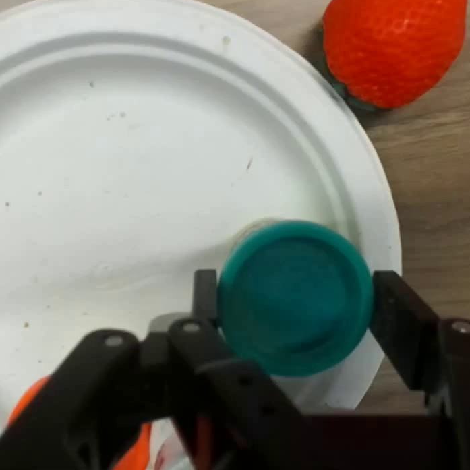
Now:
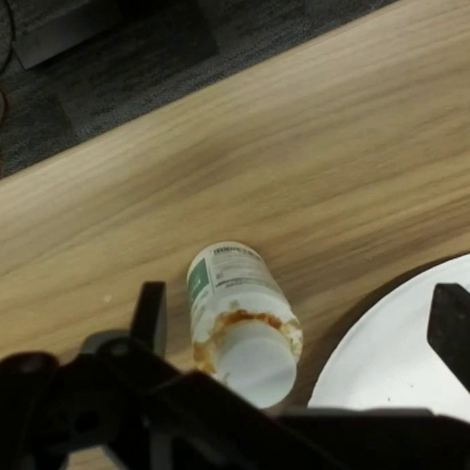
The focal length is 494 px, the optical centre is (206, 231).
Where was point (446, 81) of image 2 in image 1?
out of view
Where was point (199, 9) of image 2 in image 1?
out of view
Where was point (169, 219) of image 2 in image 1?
out of view
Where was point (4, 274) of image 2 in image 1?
out of view
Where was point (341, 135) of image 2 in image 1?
out of view
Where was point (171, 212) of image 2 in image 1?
out of view
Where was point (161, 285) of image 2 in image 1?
on the gripper
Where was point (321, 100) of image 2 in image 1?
out of view
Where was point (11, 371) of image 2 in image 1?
on the gripper
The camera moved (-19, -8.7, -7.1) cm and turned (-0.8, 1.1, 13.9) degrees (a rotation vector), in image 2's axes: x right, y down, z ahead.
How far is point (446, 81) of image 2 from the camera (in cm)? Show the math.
Same point in image 1: out of view, so can't triangulate
Estimated depth ≈ 24.0 cm
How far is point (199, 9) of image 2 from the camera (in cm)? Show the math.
Same point in image 1: out of view, so can't triangulate
Estimated depth ≈ 119.9 cm
